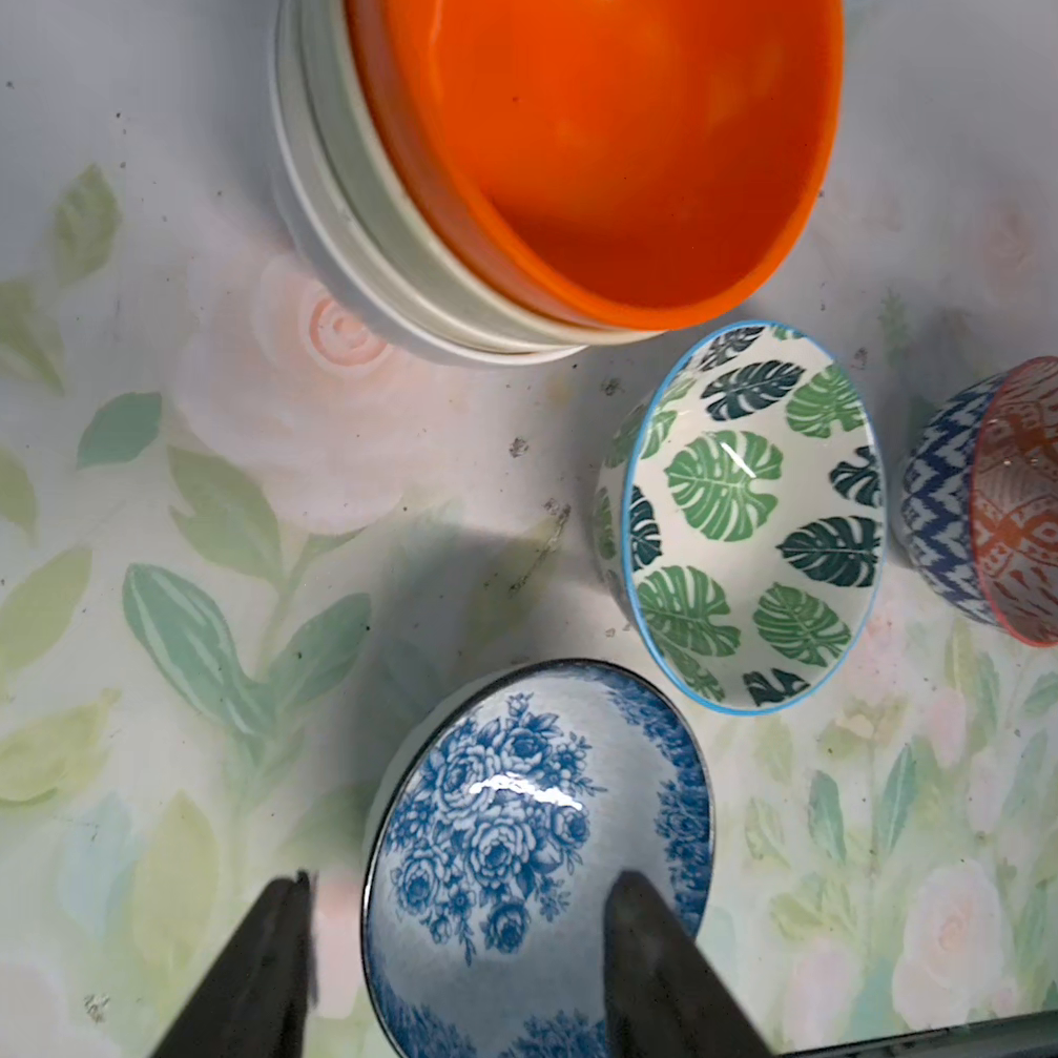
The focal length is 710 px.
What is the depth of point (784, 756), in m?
0.318
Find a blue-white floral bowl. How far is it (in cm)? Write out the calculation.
Position in the image: (535, 858)
Opposite edges: (366, 864), (714, 864)
Apparent size = 714 - 366 = 348 px
True size ≈ 11.1 cm
Distance from the camera = focal length · true size / apparent size = 710 · 11.1 / 348 = 22.6 cm
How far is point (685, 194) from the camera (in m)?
0.165
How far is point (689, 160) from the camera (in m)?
0.167
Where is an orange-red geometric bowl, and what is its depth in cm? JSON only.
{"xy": [1037, 504], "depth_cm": 34.9}
